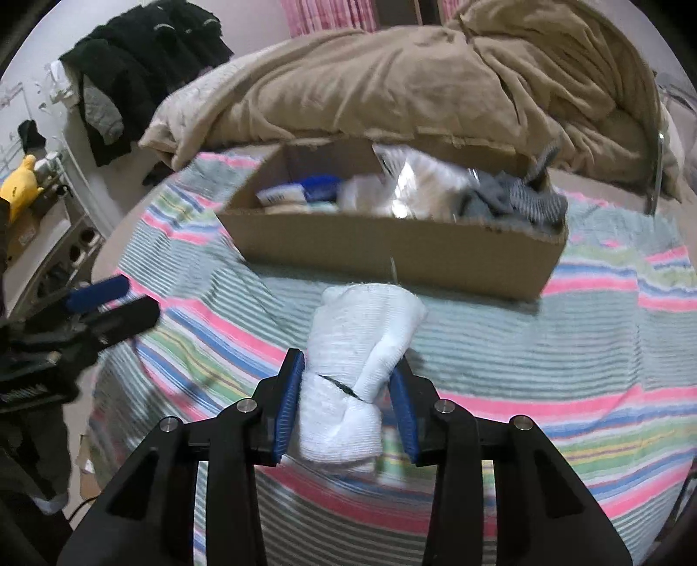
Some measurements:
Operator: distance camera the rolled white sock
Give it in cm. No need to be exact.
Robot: approximately 10 cm
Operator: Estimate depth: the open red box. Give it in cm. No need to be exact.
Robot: open red box not found
